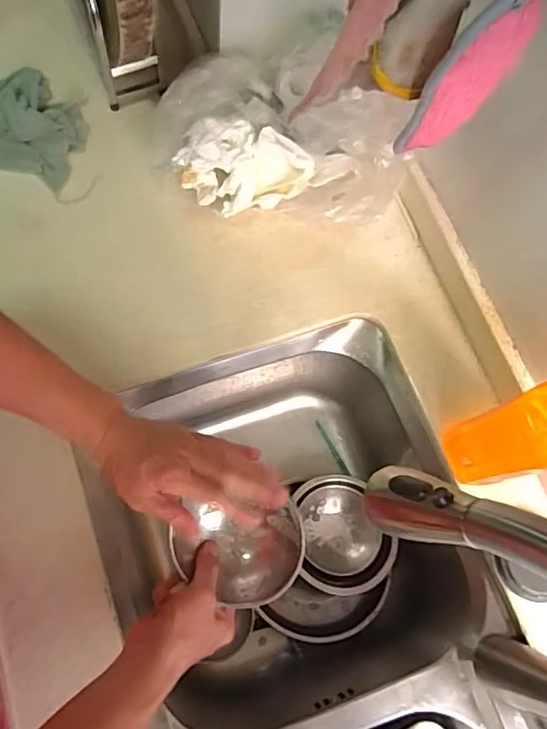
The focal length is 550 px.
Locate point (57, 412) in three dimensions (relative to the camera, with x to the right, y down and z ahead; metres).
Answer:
(-0.191, 0.042, 0.463)

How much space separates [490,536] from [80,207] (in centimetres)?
59.8

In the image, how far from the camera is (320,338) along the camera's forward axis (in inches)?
27.07

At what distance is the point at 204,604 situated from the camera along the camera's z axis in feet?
1.57

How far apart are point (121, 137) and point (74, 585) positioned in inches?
21.19

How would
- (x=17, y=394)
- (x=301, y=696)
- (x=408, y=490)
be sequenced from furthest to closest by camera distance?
1. (x=301, y=696)
2. (x=17, y=394)
3. (x=408, y=490)

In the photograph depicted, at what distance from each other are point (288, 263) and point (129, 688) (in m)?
0.48

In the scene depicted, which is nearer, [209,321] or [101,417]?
[101,417]

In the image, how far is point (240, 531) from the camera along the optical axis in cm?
54.0

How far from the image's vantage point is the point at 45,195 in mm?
685

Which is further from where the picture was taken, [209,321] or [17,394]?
[209,321]

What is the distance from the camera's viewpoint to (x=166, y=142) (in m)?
0.64

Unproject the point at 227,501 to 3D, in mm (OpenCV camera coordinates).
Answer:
(-44, 119, 474)

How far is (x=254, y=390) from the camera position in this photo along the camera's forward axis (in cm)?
80.4

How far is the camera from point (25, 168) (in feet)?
2.24

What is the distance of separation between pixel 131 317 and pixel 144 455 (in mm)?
226

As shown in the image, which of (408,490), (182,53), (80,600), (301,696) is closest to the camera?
(408,490)

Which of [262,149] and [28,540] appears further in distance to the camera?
[262,149]

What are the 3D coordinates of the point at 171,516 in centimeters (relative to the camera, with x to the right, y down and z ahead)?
(-9.6, 13.8, 49.0)

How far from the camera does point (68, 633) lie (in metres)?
0.53

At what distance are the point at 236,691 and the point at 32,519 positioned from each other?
342 millimetres

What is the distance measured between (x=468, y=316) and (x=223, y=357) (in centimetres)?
29.8

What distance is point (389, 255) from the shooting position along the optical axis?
71.3 cm
